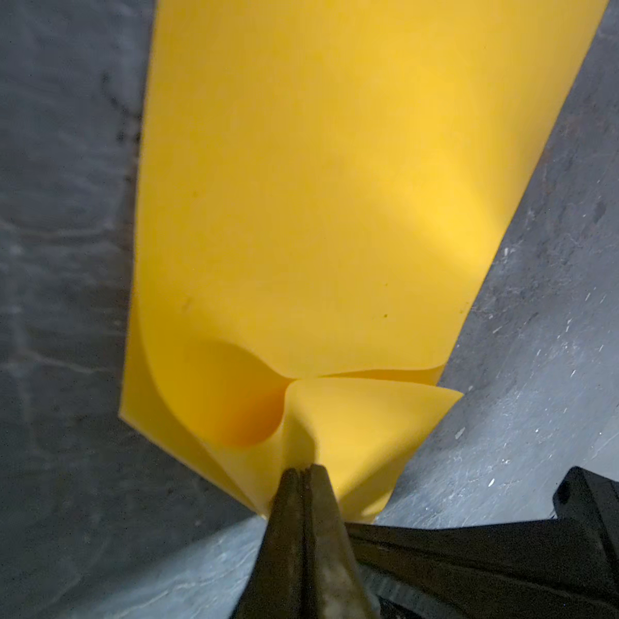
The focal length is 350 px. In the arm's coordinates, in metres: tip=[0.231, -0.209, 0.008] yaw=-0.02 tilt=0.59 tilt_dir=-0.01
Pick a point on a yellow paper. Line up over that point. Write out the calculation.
Yellow paper: pixel (348, 127)
Spot straight below the gripper: (293, 482)
Gap right in the image ≈ 0.010 m
Gap up in the image ≈ 0.084 m
Image right, in the arm's axes = (cos(yaw), sin(yaw)) = (cos(-0.02), sin(-0.02)) = (1.000, -0.020)
Image up, in the arm's axes = (-sin(yaw), cos(yaw)) = (0.020, 1.000)
Move = gap right × image right + gap up × image up = 0.010 × (1.000, -0.020) + 0.084 × (0.020, 1.000) = (0.012, 0.084) m
Goal = tip + move = (0.231, -0.209) + (0.012, 0.084) = (0.243, -0.125) m
Distance to move = √(0.012² + 0.084²) = 0.085 m
Lined up before moving (within 0.02 m)? 0.085 ≥ 0.02, so no
